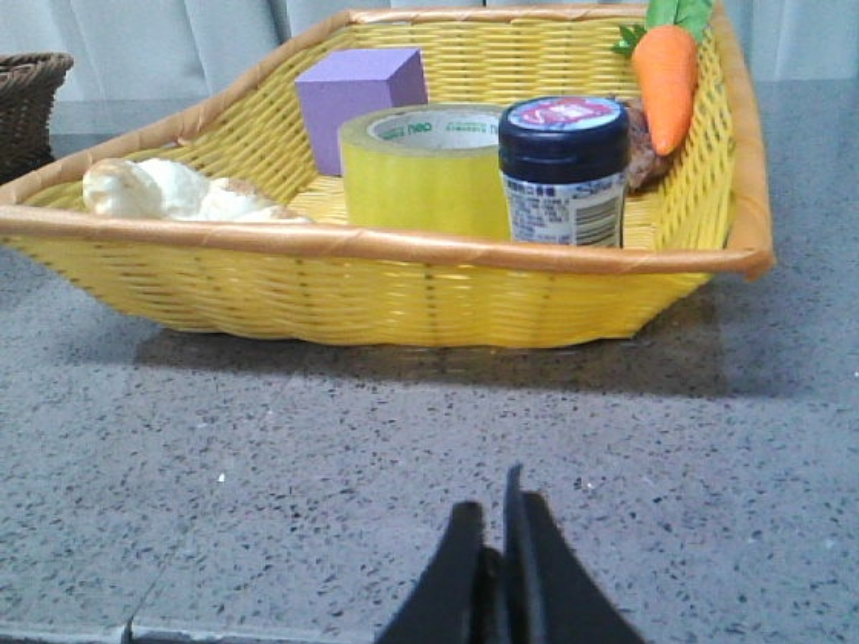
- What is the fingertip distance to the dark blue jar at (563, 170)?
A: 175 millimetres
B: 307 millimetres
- A: 175 millimetres
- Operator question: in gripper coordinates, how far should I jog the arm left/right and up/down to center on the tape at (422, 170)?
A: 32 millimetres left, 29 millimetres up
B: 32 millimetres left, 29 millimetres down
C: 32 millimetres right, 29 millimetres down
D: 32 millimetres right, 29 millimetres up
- A: 32 millimetres left, 29 millimetres up
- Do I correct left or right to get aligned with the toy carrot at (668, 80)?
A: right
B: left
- A: right
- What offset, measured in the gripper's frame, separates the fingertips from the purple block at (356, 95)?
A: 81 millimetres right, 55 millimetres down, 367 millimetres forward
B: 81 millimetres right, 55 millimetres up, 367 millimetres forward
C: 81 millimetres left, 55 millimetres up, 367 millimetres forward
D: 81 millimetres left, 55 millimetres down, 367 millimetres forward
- C: 81 millimetres left, 55 millimetres up, 367 millimetres forward
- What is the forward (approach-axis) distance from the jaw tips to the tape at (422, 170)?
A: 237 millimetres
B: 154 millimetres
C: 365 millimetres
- A: 237 millimetres
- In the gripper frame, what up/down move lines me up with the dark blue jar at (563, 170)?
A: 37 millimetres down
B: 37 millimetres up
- B: 37 millimetres up
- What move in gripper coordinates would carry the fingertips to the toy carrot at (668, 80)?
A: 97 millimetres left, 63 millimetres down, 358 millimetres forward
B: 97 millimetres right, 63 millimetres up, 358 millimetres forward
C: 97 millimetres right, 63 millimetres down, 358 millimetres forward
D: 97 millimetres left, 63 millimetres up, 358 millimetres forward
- B: 97 millimetres right, 63 millimetres up, 358 millimetres forward
